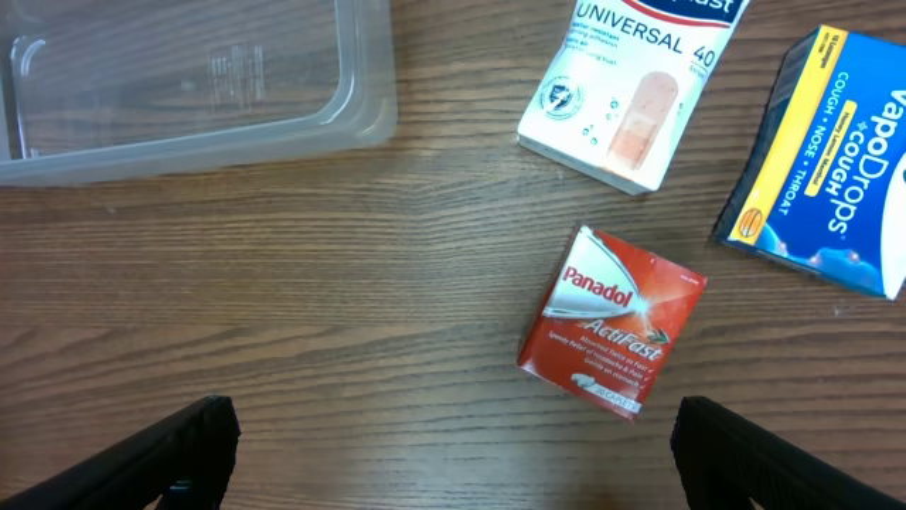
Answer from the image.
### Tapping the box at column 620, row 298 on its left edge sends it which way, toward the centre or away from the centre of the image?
away from the centre

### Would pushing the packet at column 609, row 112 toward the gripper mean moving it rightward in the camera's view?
no

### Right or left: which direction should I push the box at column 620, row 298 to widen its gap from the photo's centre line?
right

